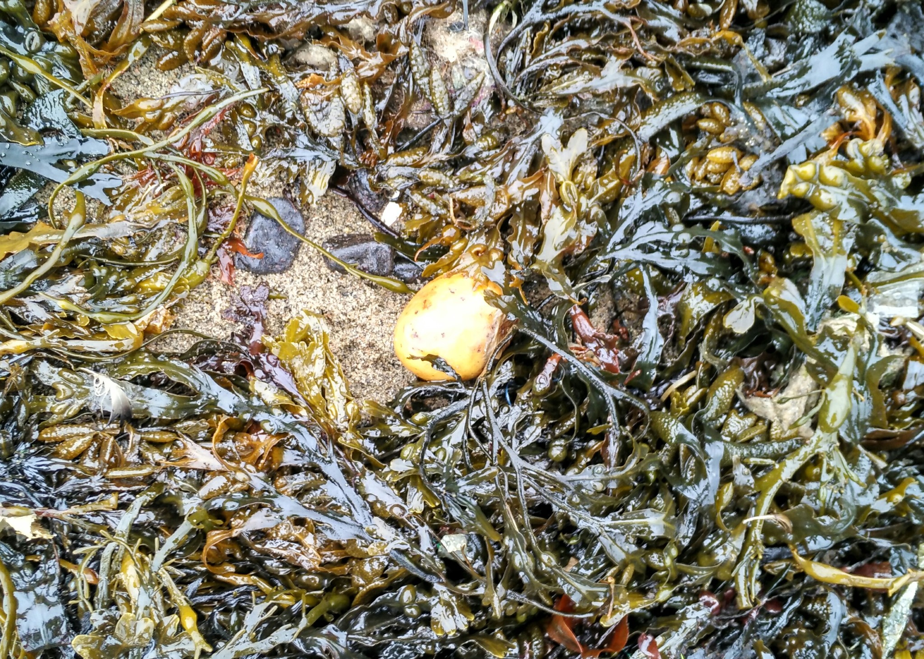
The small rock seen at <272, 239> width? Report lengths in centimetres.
3.6 cm wide.
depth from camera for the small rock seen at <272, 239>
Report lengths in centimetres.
It's 39.1 cm away.
